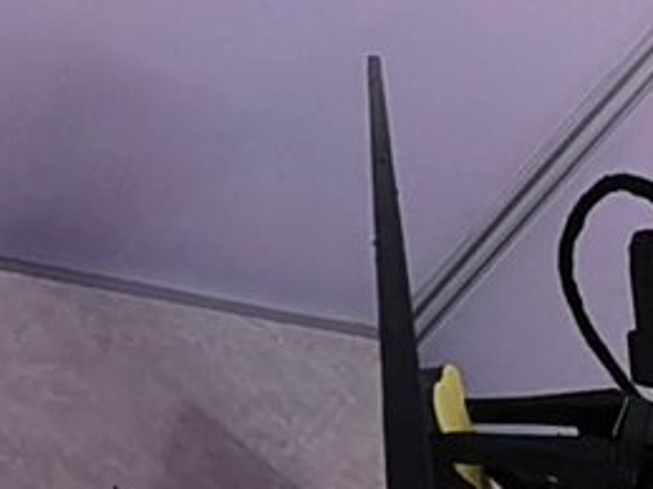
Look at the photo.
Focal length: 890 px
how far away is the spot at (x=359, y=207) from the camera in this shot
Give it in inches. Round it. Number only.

30

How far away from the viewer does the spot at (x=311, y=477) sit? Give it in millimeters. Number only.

574

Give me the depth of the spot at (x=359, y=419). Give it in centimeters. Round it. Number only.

70

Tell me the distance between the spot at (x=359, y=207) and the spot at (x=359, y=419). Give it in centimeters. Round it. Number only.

18

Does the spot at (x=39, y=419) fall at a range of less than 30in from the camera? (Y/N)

Y

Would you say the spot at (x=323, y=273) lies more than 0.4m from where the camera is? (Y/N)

Y

